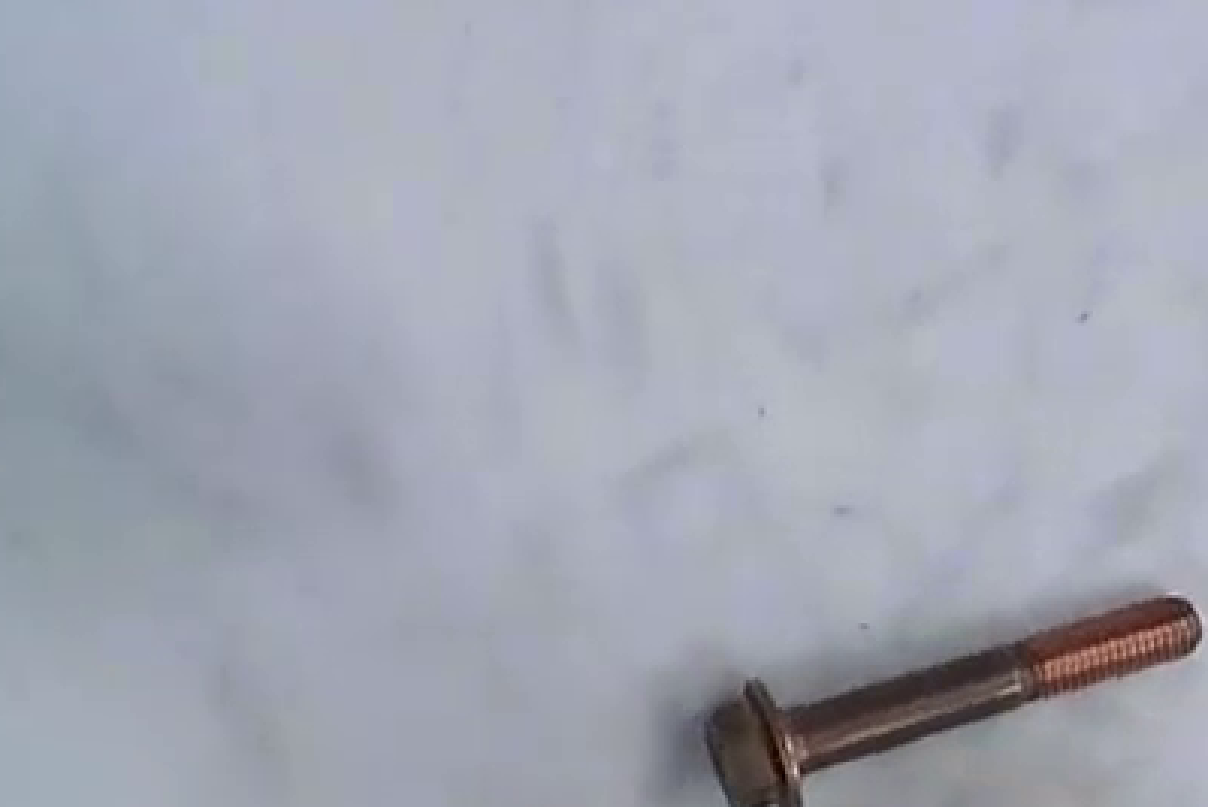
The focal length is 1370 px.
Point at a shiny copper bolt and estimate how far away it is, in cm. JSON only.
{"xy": [765, 748], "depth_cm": 17.4}
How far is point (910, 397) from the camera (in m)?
0.184
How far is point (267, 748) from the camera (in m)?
0.189
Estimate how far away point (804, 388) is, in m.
0.183
